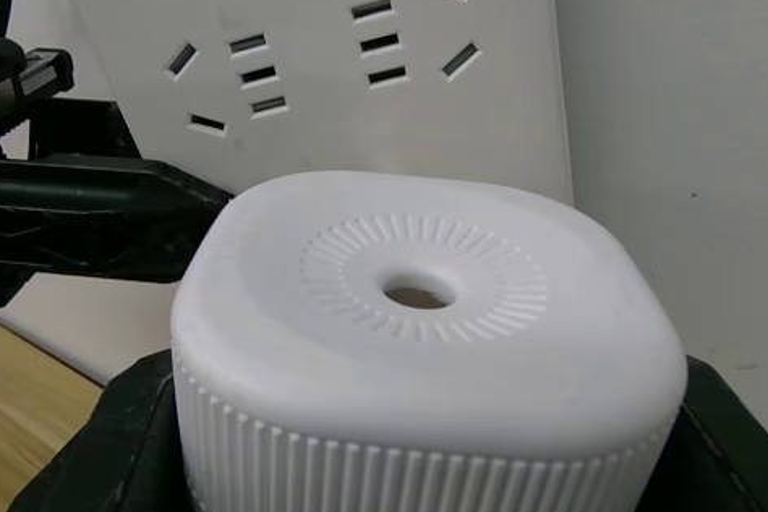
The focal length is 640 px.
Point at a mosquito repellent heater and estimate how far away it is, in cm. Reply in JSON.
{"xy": [425, 412], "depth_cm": 5.8}
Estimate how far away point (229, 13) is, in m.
0.116
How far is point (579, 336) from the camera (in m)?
0.070
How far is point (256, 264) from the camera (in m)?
0.076
